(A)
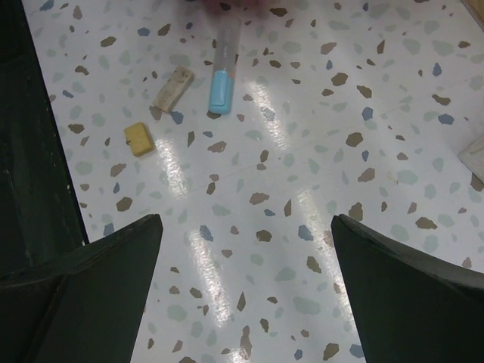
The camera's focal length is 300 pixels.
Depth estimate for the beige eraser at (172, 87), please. 33.1 centimeters.
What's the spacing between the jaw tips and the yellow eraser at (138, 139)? 22.1 centimeters.
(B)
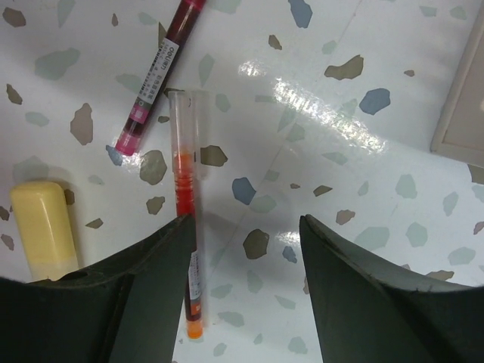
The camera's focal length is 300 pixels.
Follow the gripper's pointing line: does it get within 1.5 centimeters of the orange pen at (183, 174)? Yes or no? No.
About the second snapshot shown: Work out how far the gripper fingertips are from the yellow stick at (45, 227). 10.1 centimeters.
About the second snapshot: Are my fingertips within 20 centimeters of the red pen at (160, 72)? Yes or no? Yes.
